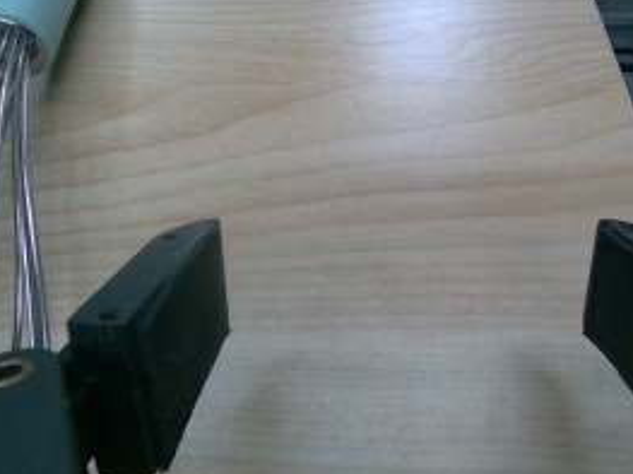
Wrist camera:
The surface at (138, 294) is less than 3 centimetres from camera, true? True or false?
False.
Checking: how far is the surface at (188, 46) from my camera right now? Answer in centimetres.
Looks like 18.8 centimetres.
Say how much deeper the surface at (54, 85) sits than the surface at (63, 323). Answer in centimetres.
My estimate is 5.4 centimetres.
I'm trying to figure out if the surface at (135, 241) or the surface at (73, 87) is closer to the camera. Which?
The closer one is the surface at (135, 241).
Determine whether the surface at (537, 44) is positioned at a distance of less than 10 centimetres from the camera. True or false?
False.
Report the point-to-point distance between the surface at (54, 85) and the surface at (537, 44). Answer in centimetres.
Roughly 16.3 centimetres.
How much is the distance from the surface at (63, 323) to the surface at (138, 294)? Answer in centimetres.
It comes to 6.6 centimetres.
